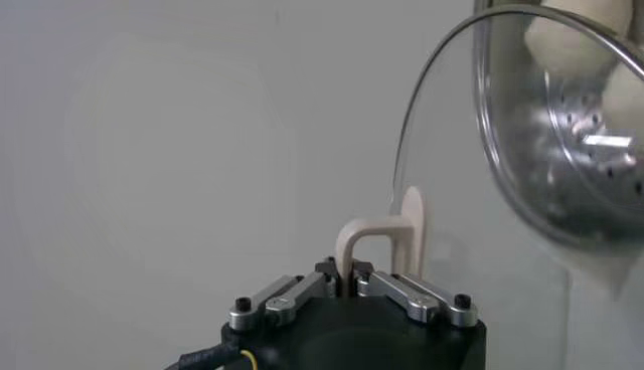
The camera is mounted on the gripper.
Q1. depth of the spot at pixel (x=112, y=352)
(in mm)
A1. Close to 666 mm.

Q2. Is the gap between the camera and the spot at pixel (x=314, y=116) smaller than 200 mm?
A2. Nope.

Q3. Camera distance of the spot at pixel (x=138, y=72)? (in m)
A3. The camera is 0.575 m from the spot at pixel (x=138, y=72).

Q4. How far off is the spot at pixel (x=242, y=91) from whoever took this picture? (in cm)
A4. It's roughly 55.4 cm from the lens.

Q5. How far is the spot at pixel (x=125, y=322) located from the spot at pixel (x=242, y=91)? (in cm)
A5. Looks like 51.1 cm.

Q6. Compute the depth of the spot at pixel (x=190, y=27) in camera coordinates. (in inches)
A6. I'd say 21.6 in.

